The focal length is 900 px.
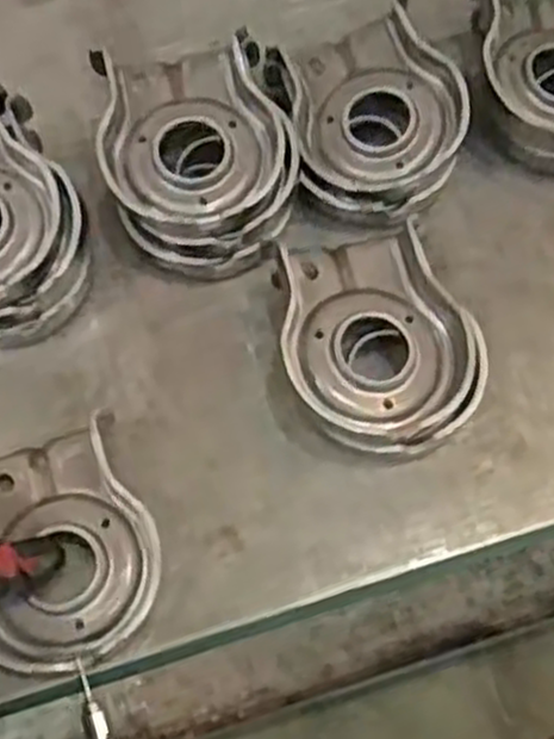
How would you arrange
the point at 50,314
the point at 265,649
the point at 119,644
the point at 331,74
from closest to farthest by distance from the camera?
the point at 119,644 < the point at 50,314 < the point at 331,74 < the point at 265,649

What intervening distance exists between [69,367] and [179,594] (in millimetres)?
149

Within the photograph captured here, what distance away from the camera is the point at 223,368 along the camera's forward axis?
517 millimetres

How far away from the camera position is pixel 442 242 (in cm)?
54.7

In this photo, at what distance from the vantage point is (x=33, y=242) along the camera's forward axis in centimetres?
51.2

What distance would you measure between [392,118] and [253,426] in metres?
0.218

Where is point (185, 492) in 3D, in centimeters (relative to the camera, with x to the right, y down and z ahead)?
(-5.0, 6.7, 49.2)

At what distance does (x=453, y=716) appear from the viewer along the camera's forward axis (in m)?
1.125

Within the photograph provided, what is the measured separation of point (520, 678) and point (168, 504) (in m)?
0.804

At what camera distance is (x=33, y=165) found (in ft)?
1.762

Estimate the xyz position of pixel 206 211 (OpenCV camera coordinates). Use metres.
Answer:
(-0.040, -0.090, 0.523)

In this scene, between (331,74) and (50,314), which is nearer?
(50,314)

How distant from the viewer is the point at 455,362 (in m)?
0.484

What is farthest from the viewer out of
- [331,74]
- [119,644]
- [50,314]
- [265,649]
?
[265,649]

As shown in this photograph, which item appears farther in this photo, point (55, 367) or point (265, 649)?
point (265, 649)

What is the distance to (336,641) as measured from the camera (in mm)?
1029

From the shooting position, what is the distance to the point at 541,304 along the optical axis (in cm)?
52.9

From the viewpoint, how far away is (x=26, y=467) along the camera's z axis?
1.633 feet

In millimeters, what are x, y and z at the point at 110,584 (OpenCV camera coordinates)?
(-86, 111, 463)

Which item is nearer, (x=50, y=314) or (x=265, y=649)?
(x=50, y=314)

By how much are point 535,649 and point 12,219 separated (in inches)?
35.52

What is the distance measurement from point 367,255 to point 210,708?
656 millimetres

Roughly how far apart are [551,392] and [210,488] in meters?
0.198
